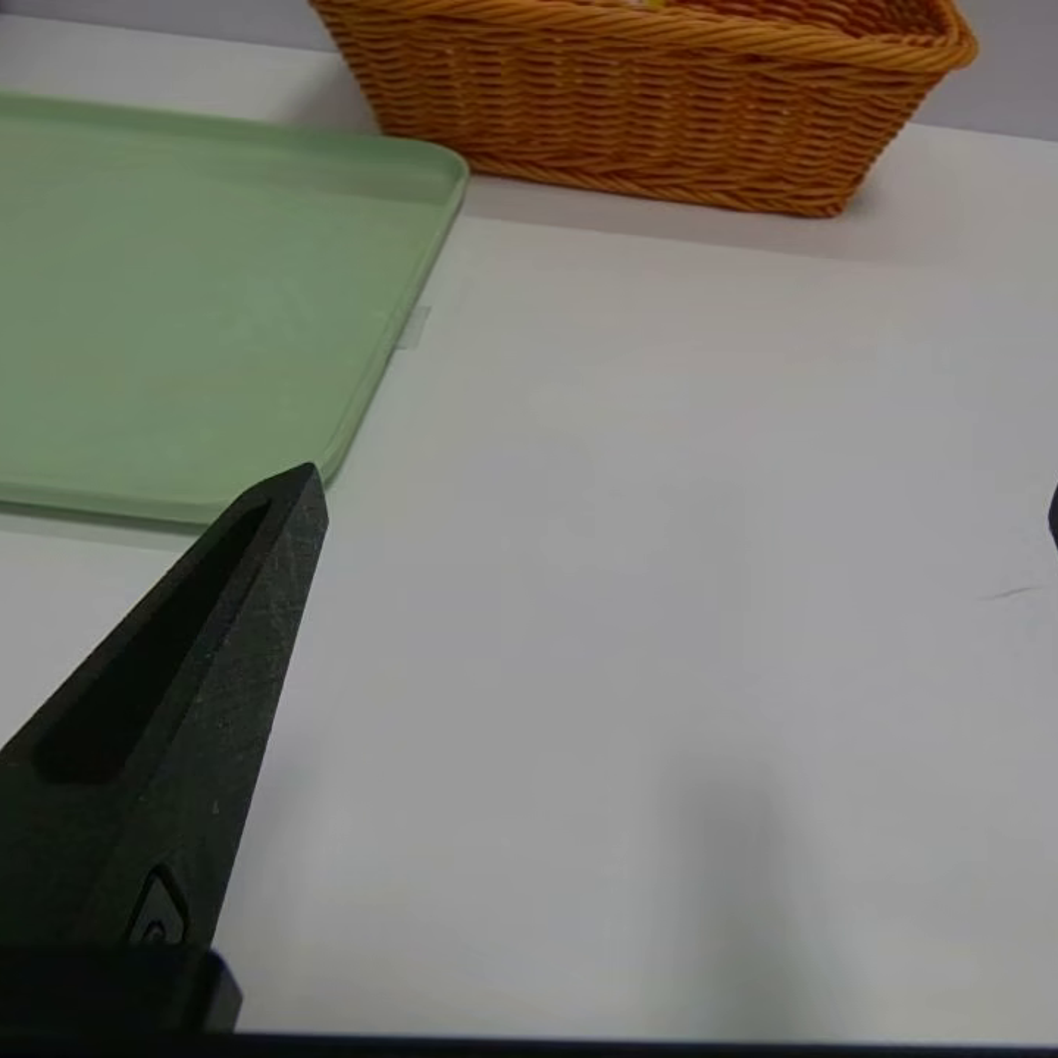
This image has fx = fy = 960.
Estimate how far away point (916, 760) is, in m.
0.223
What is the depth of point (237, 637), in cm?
9.1
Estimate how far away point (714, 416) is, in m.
0.320
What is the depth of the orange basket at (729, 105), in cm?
42.5
